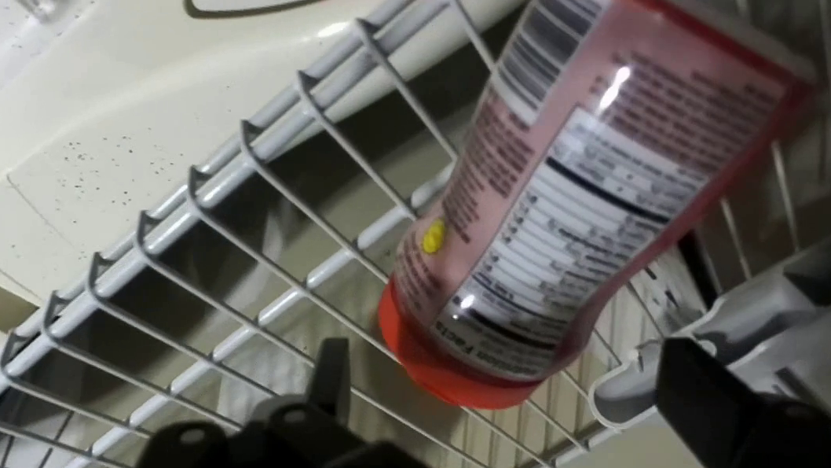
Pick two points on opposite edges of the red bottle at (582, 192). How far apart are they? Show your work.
Real span ~ 6.3 cm
Edge pixels: (481, 98), (653, 259)
Apparent span = sqrt((653 - 481)**2 + (259 - 98)**2) = 236 px
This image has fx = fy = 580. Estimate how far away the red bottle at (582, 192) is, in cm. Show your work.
Depth = focal length * real span / apparent span = 580 * 6.3 / 236 = 15.5 cm
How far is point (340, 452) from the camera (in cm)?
10.2
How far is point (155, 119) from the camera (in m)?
0.38
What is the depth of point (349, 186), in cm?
77.6
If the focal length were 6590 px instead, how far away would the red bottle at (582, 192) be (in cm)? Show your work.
Depth = focal length * real span / apparent span = 6590 * 6.3 / 236 = 175.9 cm
